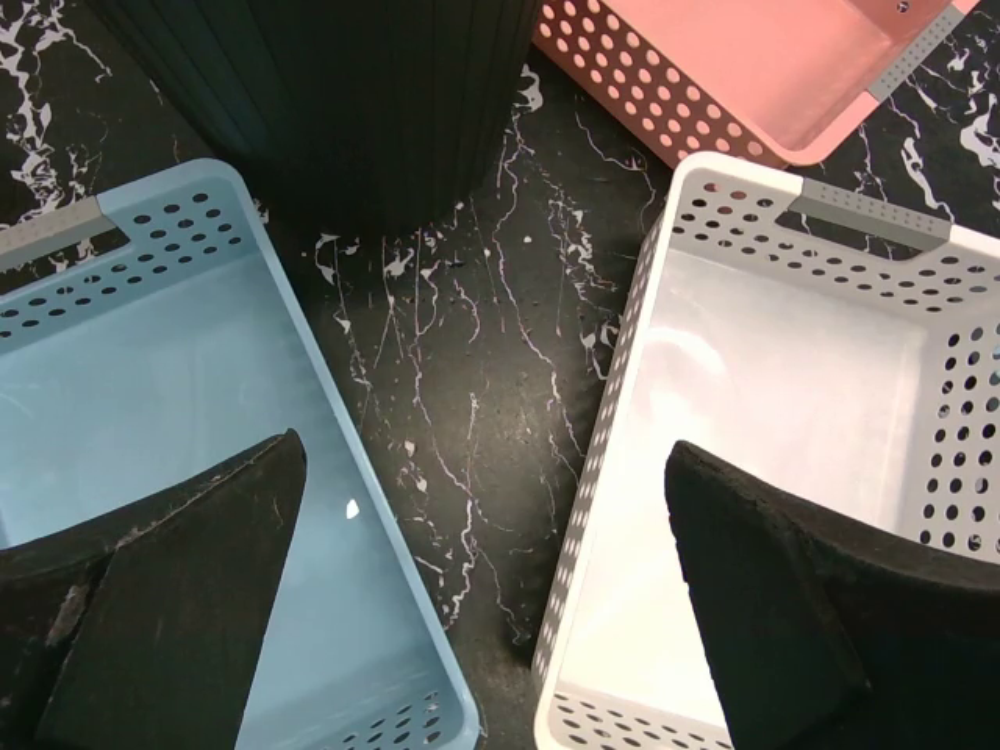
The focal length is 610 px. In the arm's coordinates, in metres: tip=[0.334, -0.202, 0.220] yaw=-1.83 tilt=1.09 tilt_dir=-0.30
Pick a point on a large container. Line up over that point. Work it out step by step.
Large container: pixel (360, 113)
Where the gripper would land: (458, 488)
Offset right in the image ≈ -0.044 m
Offset up in the image ≈ 0.139 m
Image right, in the arm's axes = (cos(yaw), sin(yaw)) = (cos(-1.83), sin(-1.83)) = (-0.256, -0.967)
Image up, in the arm's axes = (-sin(yaw), cos(yaw)) = (0.967, -0.256)
Move = offset right × image right + offset up × image up = -0.044 × (-0.256, -0.967) + 0.139 × (0.967, -0.256) = (0.146, 0.007) m
New position = tip + move = (0.334, -0.202) + (0.146, 0.007) = (0.480, -0.195) m
Length of the move = √(0.146² + 0.007²) = 0.146 m
Already lined up (within 0.02 m)? 0.146 ≥ 0.02, so no
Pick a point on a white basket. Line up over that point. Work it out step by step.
White basket: pixel (832, 367)
Where the gripper would land: (458, 488)
Offset right in the image ≈ 0.230 m
Offset up in the image ≈ 0.073 m
Image right, in the arm's axes = (cos(yaw), sin(yaw)) = (cos(-1.83), sin(-1.83)) = (-0.256, -0.967)
Image up, in the arm's axes = (-sin(yaw), cos(yaw)) = (0.967, -0.256)
Move = offset right × image right + offset up × image up = 0.230 × (-0.256, -0.967) + 0.073 × (0.967, -0.256) = (0.012, -0.241) m
New position = tip + move = (0.334, -0.202) + (0.012, -0.241) = (0.346, -0.443) m
Length of the move = √(0.012² + (-0.241)²) = 0.241 m
Already lined up (within 0.02 m)? 0.241 ≥ 0.02, so no
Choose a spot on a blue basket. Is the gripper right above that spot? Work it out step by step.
Blue basket: pixel (161, 355)
Where the gripper would land: (458, 488)
Offset right in the image ≈ -0.172 m
Offset up in the image ≈ 0.073 m
Image right, in the arm's axes = (cos(yaw), sin(yaw)) = (cos(-1.83), sin(-1.83)) = (-0.256, -0.967)
Image up, in the arm's axes = (-sin(yaw), cos(yaw)) = (0.967, -0.256)
Move = offset right × image right + offset up × image up = -0.172 × (-0.256, -0.967) + 0.073 × (0.967, -0.256) = (0.115, 0.148) m
New position = tip + move = (0.334, -0.202) + (0.115, 0.148) = (0.449, -0.054) m
Length of the move = √(0.115² + 0.148²) = 0.187 m
Lined up (within 0.02 m)? 0.187 ≥ 0.02, so no
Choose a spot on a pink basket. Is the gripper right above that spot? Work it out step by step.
Pink basket: pixel (766, 82)
Where the gripper would land: (458, 488)
Offset right in the image ≈ 0.203 m
Offset up in the image ≈ 0.269 m
Image right, in the arm's axes = (cos(yaw), sin(yaw)) = (cos(-1.83), sin(-1.83)) = (-0.256, -0.967)
Image up, in the arm's axes = (-sin(yaw), cos(yaw)) = (0.967, -0.256)
Move = offset right × image right + offset up × image up = 0.203 × (-0.256, -0.967) + 0.269 × (0.967, -0.256) = (0.208, -0.265) m
New position = tip + move = (0.334, -0.202) + (0.208, -0.265) = (0.542, -0.467) m
Length of the move = √(0.208² + (-0.265)²) = 0.337 m
Lined up (within 0.02 m)? 0.337 ≥ 0.02, so no
